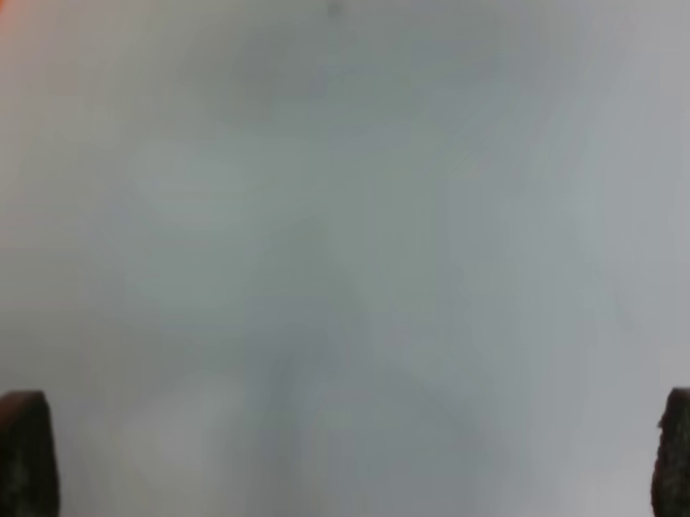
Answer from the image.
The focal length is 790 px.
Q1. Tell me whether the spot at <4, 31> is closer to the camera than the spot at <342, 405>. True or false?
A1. False

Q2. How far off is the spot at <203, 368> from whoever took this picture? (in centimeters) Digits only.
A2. 33.4

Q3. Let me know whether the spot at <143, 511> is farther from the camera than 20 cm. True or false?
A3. True

